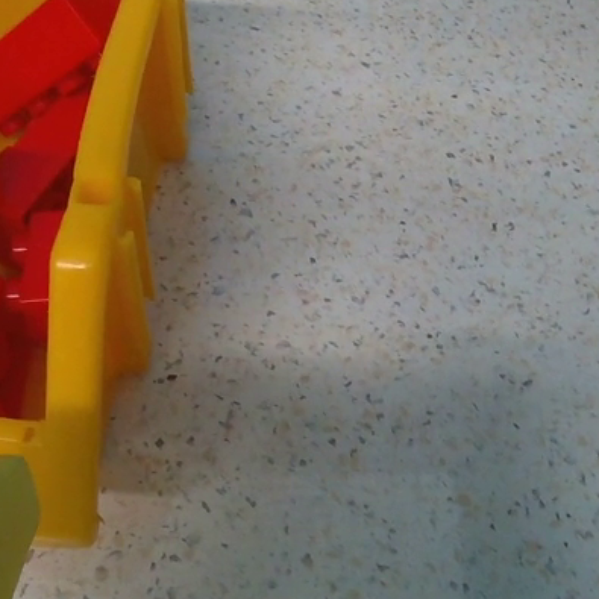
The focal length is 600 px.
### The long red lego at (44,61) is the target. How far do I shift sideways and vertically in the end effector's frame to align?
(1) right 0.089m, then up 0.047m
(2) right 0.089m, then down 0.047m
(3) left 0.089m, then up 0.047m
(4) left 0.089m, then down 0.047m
(3) left 0.089m, then up 0.047m

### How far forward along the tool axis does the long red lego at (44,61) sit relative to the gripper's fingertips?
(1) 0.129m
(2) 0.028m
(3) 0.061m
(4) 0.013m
(1) 0.129m

